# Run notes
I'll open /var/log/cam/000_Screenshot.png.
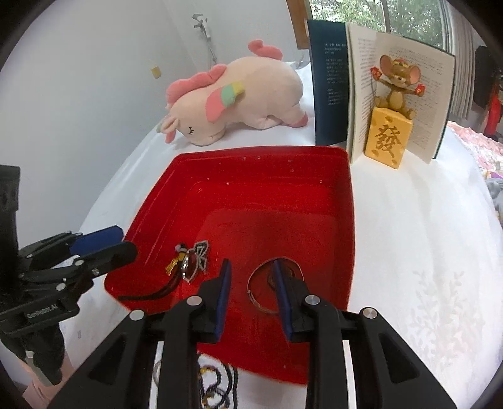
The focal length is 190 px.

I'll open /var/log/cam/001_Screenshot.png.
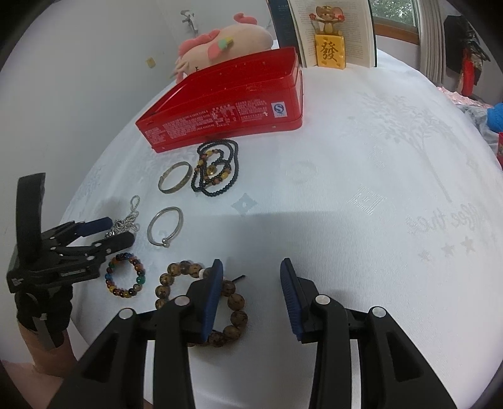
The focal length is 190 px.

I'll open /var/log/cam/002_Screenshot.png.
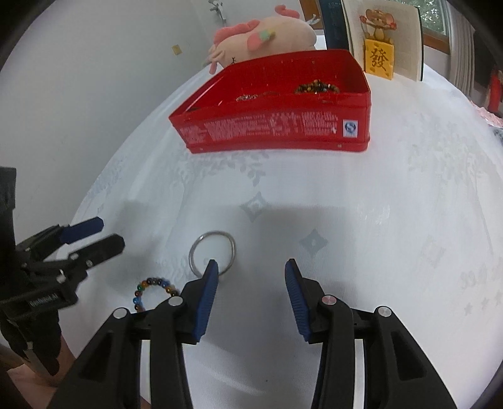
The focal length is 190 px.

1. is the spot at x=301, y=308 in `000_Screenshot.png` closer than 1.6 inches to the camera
no
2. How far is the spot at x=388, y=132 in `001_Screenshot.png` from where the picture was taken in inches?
6.6 inches
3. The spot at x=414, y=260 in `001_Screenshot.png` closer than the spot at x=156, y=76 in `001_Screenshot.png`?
yes
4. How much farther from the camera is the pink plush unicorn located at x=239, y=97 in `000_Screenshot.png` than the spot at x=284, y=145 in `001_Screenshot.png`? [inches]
3.7 inches
